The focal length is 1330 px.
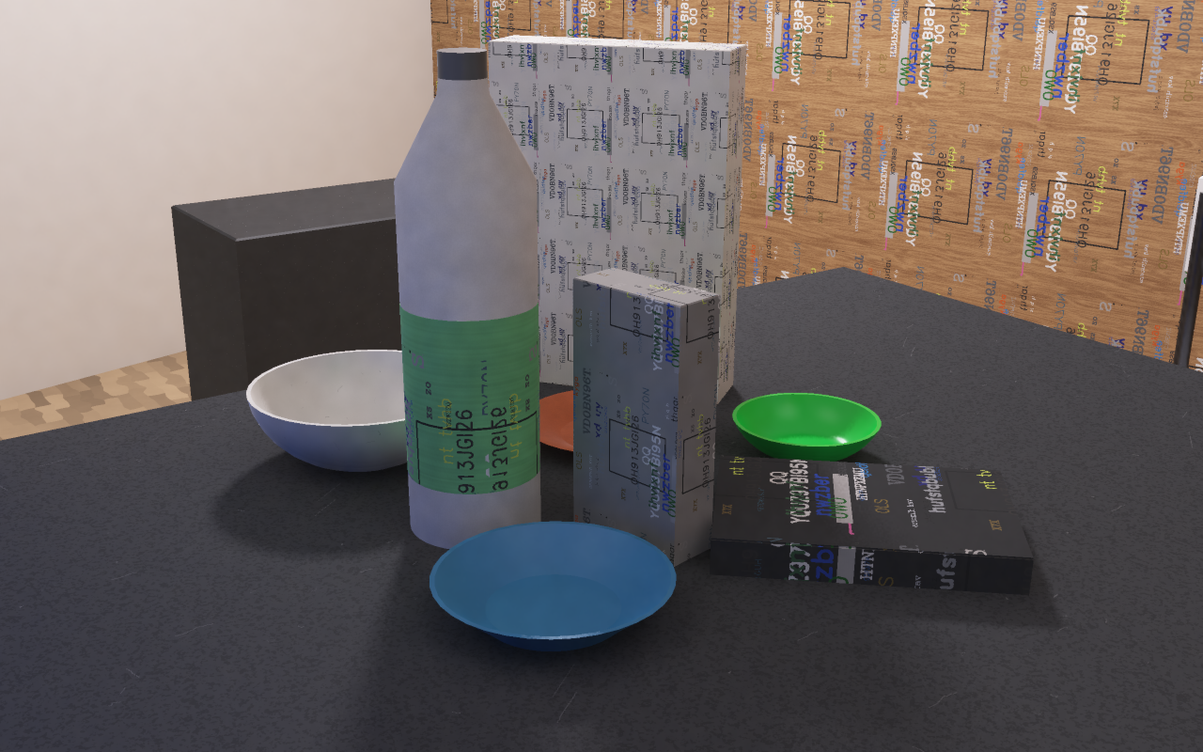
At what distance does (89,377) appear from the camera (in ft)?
12.837

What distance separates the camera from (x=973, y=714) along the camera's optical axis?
688mm

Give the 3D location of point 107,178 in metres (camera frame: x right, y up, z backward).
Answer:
(-1.419, 0.568, -3.824)

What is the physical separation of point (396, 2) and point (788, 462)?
3.854 m

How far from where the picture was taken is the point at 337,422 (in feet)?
3.433

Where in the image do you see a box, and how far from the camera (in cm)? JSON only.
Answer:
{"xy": [645, 408], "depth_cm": 82.2}

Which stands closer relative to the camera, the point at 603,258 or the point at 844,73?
the point at 603,258

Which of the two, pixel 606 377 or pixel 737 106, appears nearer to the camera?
pixel 606 377

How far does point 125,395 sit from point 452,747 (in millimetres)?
3368

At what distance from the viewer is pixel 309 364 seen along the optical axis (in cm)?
105.1

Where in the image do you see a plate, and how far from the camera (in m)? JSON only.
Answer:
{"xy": [553, 583], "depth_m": 0.810}

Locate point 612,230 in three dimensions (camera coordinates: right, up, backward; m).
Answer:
(0.009, 0.119, -1.092)

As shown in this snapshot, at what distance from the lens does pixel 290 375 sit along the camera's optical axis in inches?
40.90

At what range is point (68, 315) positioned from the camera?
3.827 meters

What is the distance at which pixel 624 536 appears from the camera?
826 mm

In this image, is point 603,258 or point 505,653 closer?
point 505,653

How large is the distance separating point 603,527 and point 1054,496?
1.102 ft

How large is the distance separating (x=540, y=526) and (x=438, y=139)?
248 mm

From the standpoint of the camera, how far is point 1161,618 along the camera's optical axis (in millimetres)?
781
